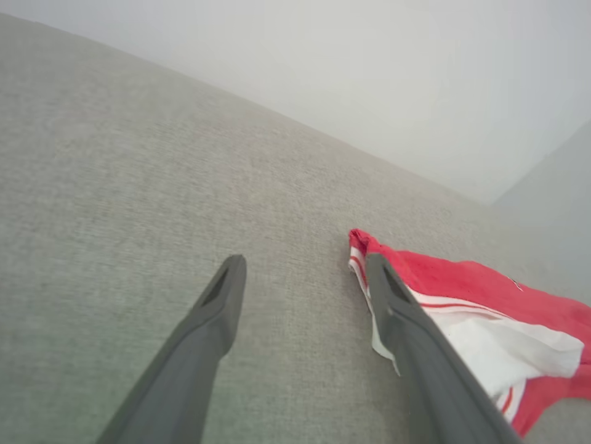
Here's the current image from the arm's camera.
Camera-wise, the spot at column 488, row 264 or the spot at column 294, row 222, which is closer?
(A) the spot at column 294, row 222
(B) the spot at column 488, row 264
(A) the spot at column 294, row 222
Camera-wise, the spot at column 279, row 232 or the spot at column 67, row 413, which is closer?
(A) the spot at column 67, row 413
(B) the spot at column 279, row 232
(A) the spot at column 67, row 413
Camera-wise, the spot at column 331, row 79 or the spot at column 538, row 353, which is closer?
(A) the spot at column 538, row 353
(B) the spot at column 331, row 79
(A) the spot at column 538, row 353
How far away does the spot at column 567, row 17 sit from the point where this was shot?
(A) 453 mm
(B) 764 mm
(A) 453 mm
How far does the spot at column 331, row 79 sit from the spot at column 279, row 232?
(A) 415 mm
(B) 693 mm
(A) 415 mm
